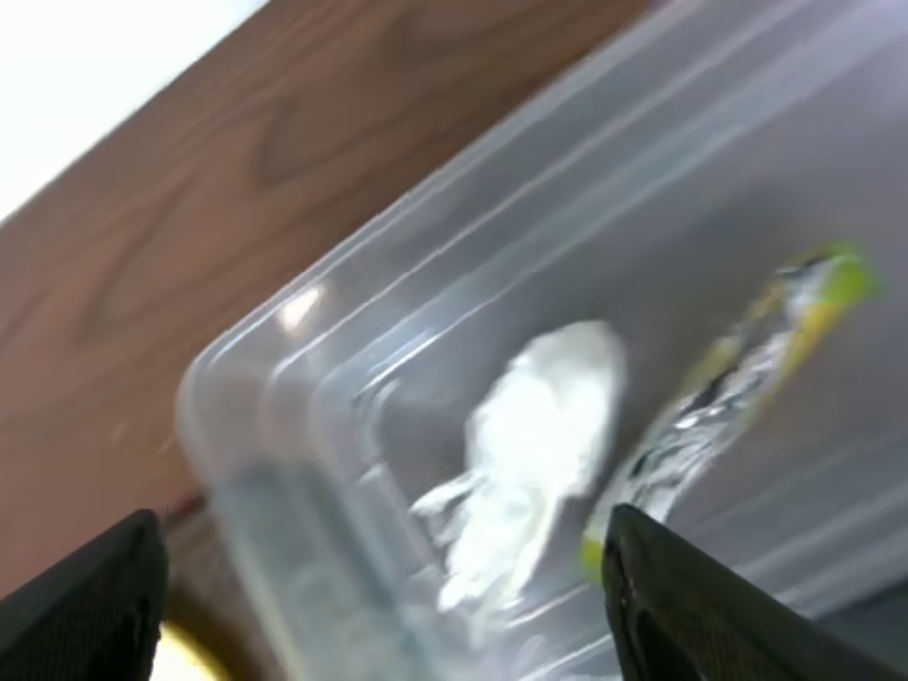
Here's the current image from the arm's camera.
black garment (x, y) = No black garment in this image.
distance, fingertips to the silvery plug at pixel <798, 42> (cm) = Not in view.
pixel of the snack wrapper = <757, 360>
the tissue at pixel <532, 464> horizontal side vs hand = right
